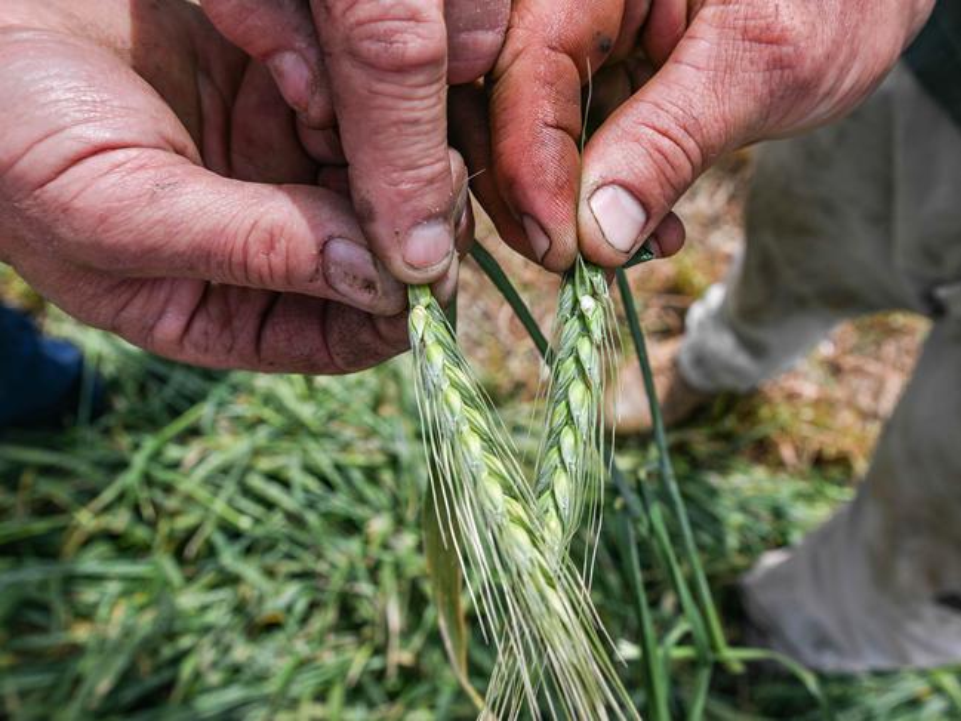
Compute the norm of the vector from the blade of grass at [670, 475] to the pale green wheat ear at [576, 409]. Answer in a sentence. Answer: A string stretched from the blade of grass at [670, 475] to the pale green wheat ear at [576, 409] would measure 6.0 centimeters.
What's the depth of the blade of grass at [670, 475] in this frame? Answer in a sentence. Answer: In camera coordinates, the blade of grass at [670, 475] has a depth of 35.1 centimeters.
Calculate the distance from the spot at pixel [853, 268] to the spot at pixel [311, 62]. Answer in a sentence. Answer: As the crow flies, the spot at pixel [853, 268] to the spot at pixel [311, 62] is 23.3 centimeters.
